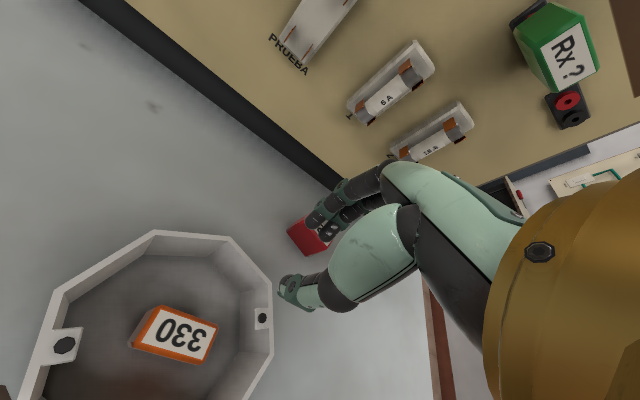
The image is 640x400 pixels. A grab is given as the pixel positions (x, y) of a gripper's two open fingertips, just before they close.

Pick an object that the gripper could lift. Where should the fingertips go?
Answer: [[144, 379], [188, 299]]

